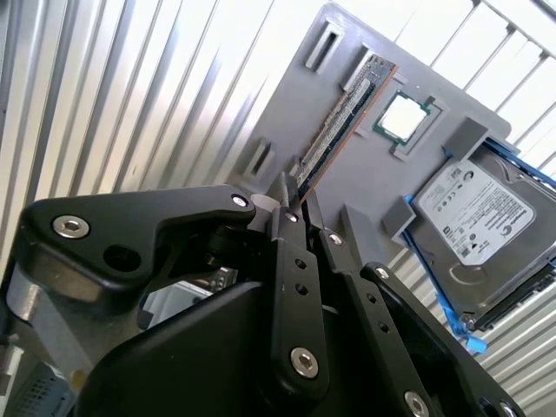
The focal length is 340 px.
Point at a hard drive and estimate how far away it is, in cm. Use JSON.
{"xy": [483, 229], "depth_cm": 25.3}
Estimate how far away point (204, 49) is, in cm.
29.1
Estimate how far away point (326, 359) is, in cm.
6.6
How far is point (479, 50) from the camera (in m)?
0.29
